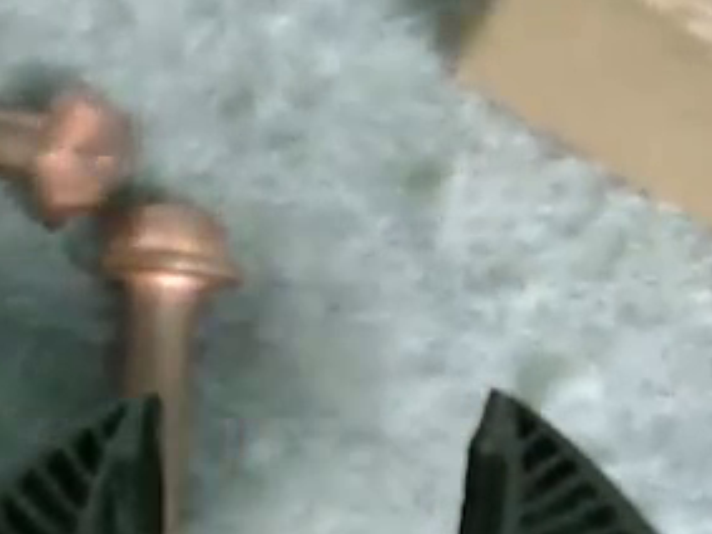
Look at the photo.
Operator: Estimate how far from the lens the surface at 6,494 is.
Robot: 10.3 cm
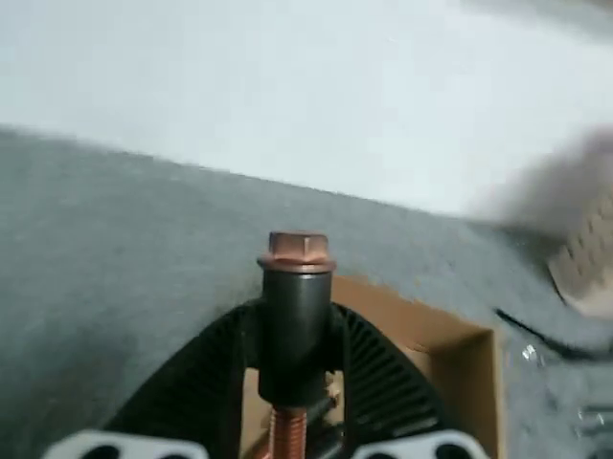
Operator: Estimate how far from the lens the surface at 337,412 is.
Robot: 27.3 cm
